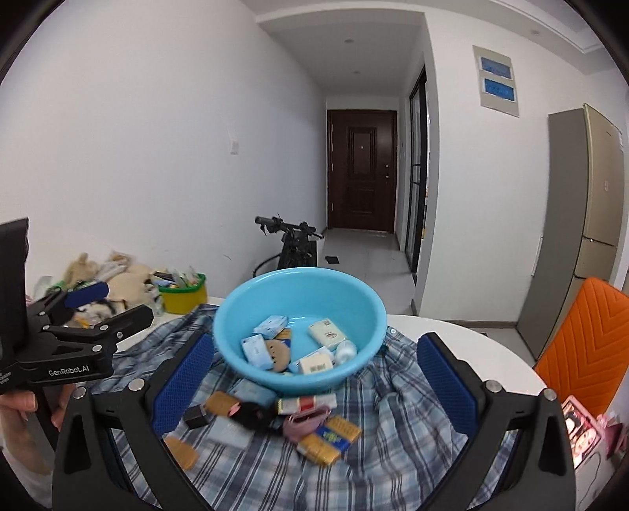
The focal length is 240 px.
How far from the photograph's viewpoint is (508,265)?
1259 millimetres

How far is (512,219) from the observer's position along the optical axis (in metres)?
1.142

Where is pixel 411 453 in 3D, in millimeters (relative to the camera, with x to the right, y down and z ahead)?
(134, 260, 234)

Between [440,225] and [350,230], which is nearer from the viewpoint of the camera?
[440,225]

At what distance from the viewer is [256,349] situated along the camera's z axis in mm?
380

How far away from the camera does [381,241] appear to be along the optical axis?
3.493 meters

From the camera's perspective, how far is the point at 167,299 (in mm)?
534

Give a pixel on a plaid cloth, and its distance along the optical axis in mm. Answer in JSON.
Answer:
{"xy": [397, 425], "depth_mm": 274}

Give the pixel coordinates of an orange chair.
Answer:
(582,346)

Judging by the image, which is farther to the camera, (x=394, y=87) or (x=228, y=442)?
(x=394, y=87)

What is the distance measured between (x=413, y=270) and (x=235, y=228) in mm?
1889

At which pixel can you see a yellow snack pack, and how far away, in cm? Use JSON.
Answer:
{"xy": [330, 438], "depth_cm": 25.7}

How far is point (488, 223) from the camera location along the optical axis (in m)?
1.219

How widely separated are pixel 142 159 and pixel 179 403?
0.950 m

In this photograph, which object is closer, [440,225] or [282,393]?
[282,393]

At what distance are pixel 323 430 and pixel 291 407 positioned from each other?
56 millimetres

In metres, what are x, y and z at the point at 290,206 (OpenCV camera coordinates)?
(-0.222, -0.545, 2.286)

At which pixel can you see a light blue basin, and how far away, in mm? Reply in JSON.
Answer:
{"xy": [244, 315], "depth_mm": 448}

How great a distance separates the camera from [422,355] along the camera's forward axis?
0.095m

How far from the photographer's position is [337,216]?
3.993m

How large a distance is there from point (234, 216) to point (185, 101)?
28.96 inches
